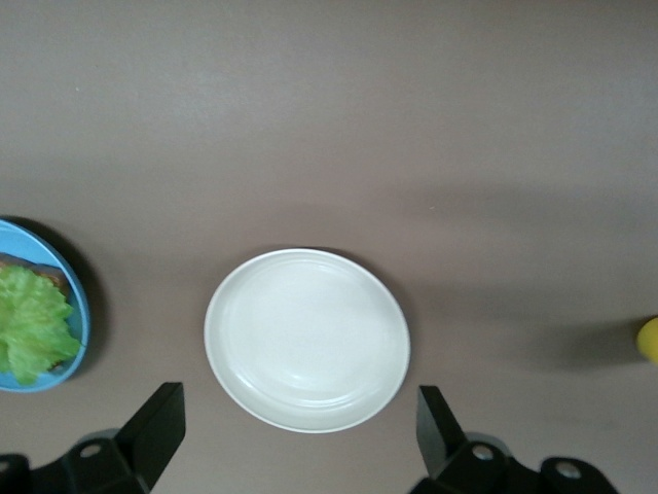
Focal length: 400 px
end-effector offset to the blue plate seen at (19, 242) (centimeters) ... 30.9 to the left, then 3.8 up, then 25.1 forward
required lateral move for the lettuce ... left
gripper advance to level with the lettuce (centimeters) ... 23.8
